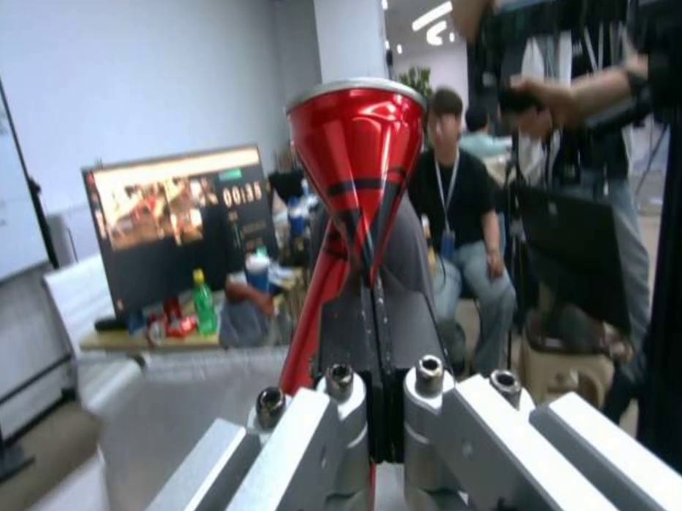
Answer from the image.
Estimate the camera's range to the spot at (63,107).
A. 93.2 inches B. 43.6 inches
A
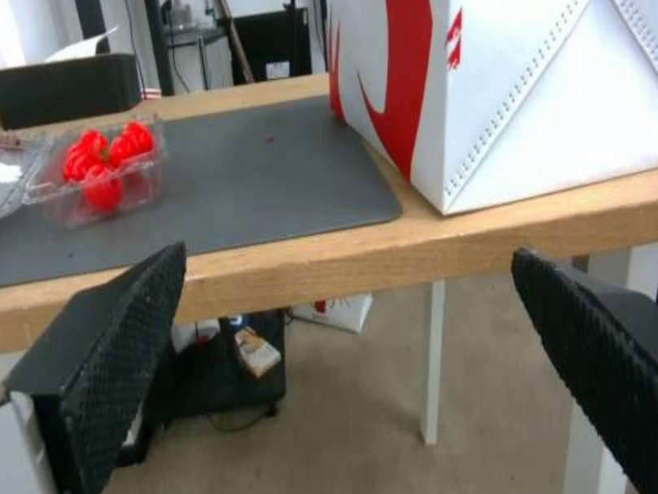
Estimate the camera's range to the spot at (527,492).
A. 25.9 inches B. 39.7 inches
B
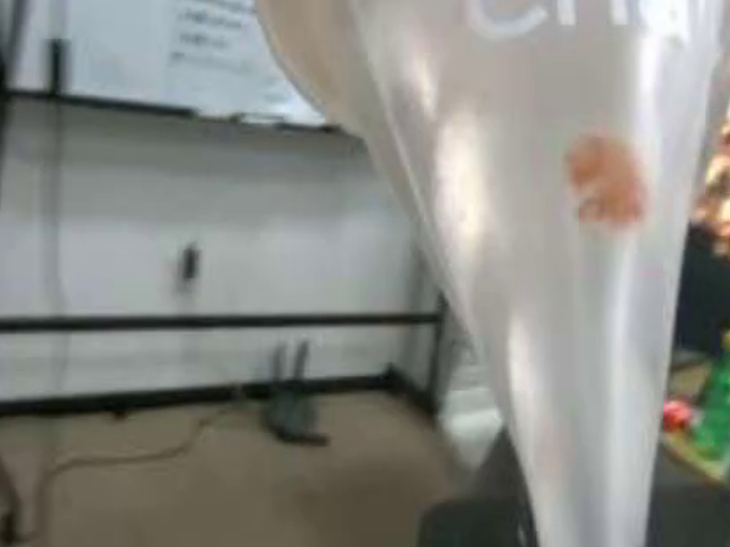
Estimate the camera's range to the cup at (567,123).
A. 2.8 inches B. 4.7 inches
B
